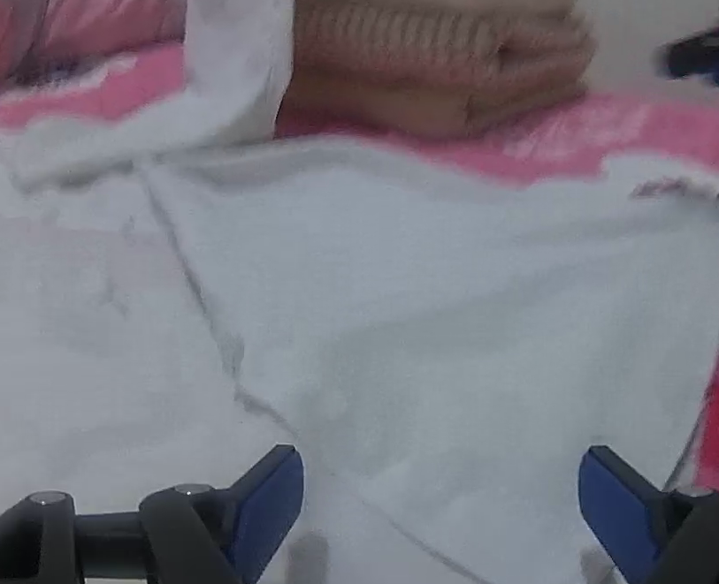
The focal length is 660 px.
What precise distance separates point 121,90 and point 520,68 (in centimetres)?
43.5

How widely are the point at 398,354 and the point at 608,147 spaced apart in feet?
1.00

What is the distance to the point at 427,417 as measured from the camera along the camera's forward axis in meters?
0.21

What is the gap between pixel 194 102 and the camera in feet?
1.57

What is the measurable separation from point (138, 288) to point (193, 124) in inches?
7.65

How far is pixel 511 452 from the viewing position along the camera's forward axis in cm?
19.7

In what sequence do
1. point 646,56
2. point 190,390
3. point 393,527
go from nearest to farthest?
point 393,527, point 190,390, point 646,56

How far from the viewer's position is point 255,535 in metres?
0.11

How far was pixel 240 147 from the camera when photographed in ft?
1.45

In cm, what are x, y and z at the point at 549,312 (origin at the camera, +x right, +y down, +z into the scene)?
(7.6, 0.8, 25.9)

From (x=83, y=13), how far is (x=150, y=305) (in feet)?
2.23

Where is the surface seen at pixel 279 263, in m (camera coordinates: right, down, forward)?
(-0.037, -0.013, 0.303)

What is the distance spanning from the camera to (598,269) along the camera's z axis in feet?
0.93

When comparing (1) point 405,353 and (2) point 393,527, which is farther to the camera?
(1) point 405,353

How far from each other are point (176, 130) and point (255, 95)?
6.2 cm

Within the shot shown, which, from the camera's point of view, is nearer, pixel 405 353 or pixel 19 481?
pixel 19 481

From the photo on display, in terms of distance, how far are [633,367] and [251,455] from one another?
0.456 ft

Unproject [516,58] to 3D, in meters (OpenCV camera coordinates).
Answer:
(0.118, -0.183, 0.483)

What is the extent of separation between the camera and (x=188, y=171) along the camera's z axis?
416 mm

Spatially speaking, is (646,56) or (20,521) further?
(646,56)

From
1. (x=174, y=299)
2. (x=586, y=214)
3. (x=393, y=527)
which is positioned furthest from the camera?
(x=586, y=214)

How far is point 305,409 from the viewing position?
0.695ft

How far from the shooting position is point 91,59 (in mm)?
823
